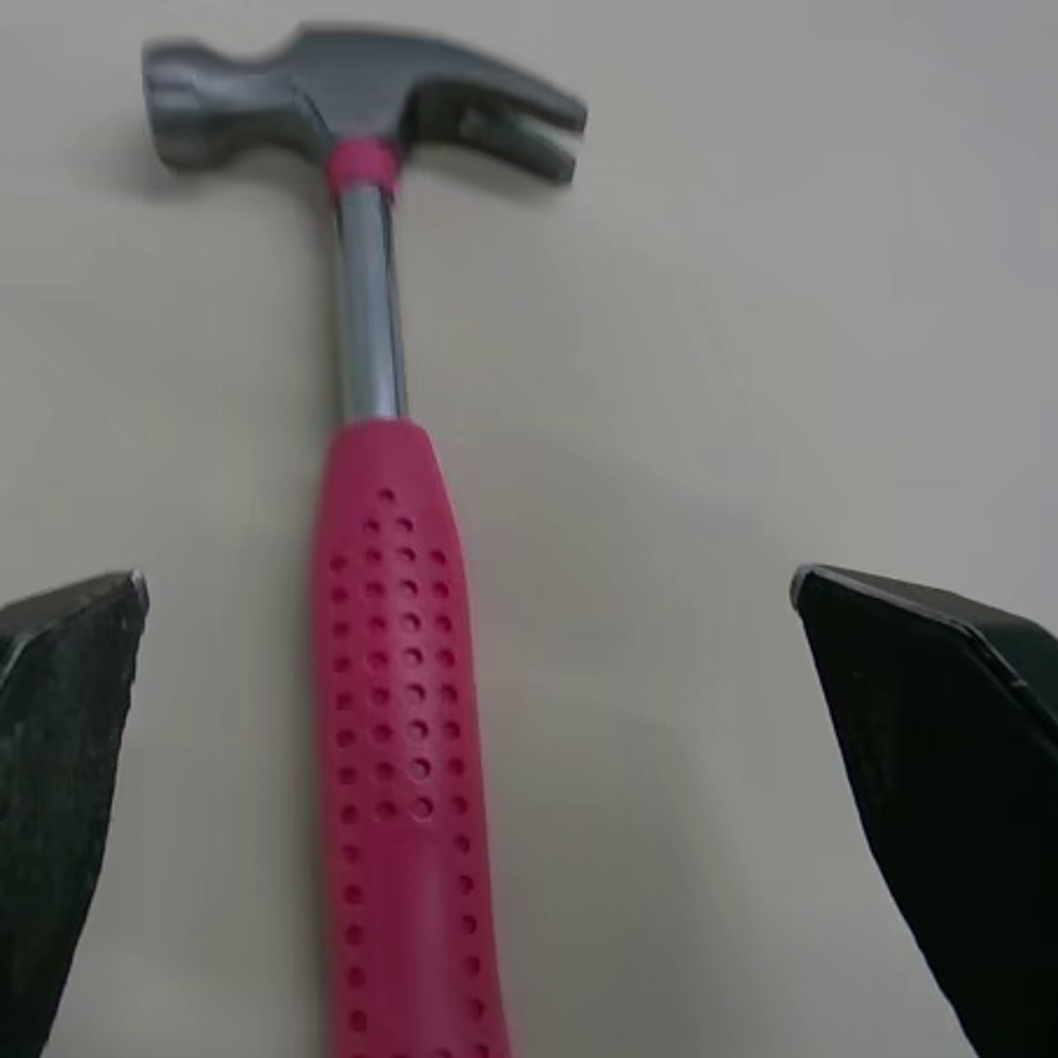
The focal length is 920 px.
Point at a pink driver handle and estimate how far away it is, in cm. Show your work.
Location: (412, 968)
Edge pixels: (320, 774), (479, 769)
Apparent size = √((479 − 320)² + (774 − 769)²) = 159 px
Actual size ≈ 2.0 cm
Distance = focal length × actual size ÷ apparent size = 920 × 2.0 ÷ 159 = 11.6 cm
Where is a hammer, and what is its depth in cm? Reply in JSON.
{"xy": [351, 99], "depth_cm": 16.5}
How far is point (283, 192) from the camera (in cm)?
17.1
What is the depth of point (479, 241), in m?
0.166
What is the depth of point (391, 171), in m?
0.165
